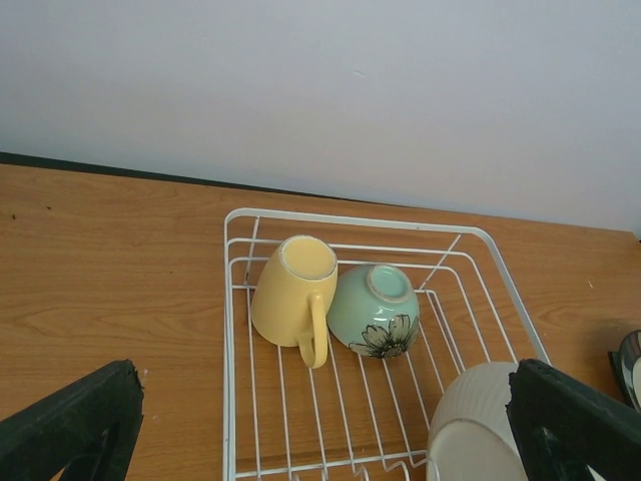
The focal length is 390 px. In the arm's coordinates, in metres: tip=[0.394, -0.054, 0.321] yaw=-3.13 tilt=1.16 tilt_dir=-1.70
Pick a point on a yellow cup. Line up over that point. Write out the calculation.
Yellow cup: at (296, 283)
Going straight down, the gripper lands: below the picture
Gap right in the picture ≈ 0.038 m
Gap up in the picture ≈ 0.166 m
Picture right, in the arm's axes = (cos(yaw), sin(yaw)) = (cos(-3.13), sin(-3.13)) = (-1.000, -0.012)
Picture up, in the arm's axes = (-sin(yaw), cos(yaw)) = (0.012, -1.000)
Move = gap right · picture right + gap up · picture up = 0.038 · (-1.000, -0.012) + 0.166 · (0.012, -1.000) = (-0.036, -0.166) m
Goal = tip + move = (0.394, -0.054) + (-0.036, -0.166) = (0.358, -0.220) m
Distance to move = √((-0.036)² + (-0.166)²) = 0.170 m
Already lined up (within 0.02 m)? 0.170 ≥ 0.02, so no
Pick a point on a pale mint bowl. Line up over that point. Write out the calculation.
Pale mint bowl: at (373, 316)
Going straight down, the gripper lands: below the picture
Gap right in the picture ≈ 0.136 m
Gap up in the picture ≈ 0.177 m
Picture right, in the arm's axes = (cos(yaw), sin(yaw)) = (cos(-3.13), sin(-3.13)) = (-1.000, -0.012)
Picture up, in the arm's axes = (-sin(yaw), cos(yaw)) = (0.012, -1.000)
Move = gap right · picture right + gap up · picture up = 0.136 · (-1.000, -0.012) + 0.177 · (0.012, -1.000) = (-0.134, -0.179) m
Goal = tip + move = (0.394, -0.054) + (-0.134, -0.179) = (0.260, -0.233) m
Distance to move = √((-0.134)² + (-0.179)²) = 0.224 m
Already lined up (within 0.02 m)? 0.224 ≥ 0.02, so no
